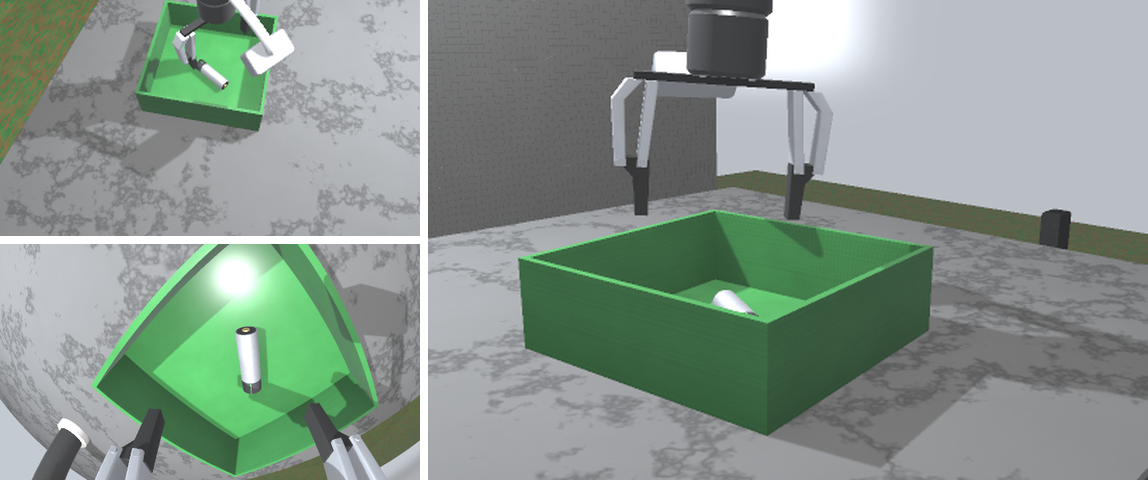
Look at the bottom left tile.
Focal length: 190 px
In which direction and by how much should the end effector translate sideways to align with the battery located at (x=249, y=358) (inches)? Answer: 0.7 to the right
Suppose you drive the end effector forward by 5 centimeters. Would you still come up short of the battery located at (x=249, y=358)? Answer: yes
